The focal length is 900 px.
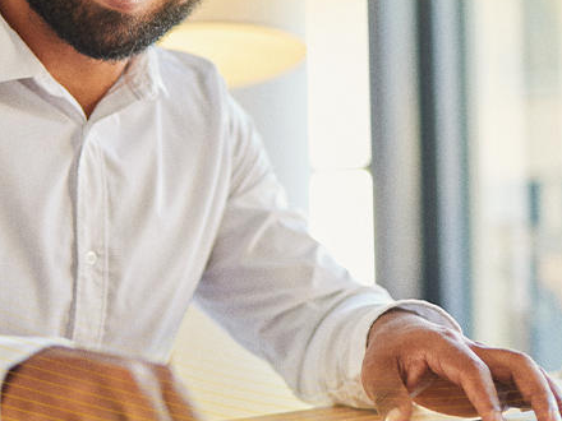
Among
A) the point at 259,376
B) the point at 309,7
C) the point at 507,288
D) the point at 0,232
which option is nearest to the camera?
the point at 0,232

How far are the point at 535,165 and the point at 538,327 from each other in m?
0.34

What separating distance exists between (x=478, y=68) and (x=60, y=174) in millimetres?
1524

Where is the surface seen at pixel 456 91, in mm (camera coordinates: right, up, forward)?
(394, 269, 2059)

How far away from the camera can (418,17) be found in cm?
212

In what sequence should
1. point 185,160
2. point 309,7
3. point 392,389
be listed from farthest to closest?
point 309,7 → point 185,160 → point 392,389

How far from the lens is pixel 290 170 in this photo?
233cm

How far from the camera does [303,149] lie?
234 cm

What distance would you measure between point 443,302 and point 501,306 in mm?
124

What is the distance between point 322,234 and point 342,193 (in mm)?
119

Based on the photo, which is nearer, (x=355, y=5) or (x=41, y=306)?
(x=41, y=306)

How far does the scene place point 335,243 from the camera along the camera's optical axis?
2313 millimetres

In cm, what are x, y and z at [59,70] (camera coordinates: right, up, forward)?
(-18, 11, 73)

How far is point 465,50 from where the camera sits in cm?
208

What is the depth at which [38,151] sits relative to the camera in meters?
0.67

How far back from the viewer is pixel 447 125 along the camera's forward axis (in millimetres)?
2042

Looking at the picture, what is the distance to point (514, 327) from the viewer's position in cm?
194

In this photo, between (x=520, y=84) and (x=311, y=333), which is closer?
(x=311, y=333)

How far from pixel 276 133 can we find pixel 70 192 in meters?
1.62

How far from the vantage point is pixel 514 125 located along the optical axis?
198cm

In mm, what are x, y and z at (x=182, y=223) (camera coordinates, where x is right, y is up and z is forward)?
(-86, -12, 773)

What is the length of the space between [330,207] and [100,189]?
66.2 inches

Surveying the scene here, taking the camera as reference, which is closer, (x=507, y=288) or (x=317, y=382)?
(x=317, y=382)
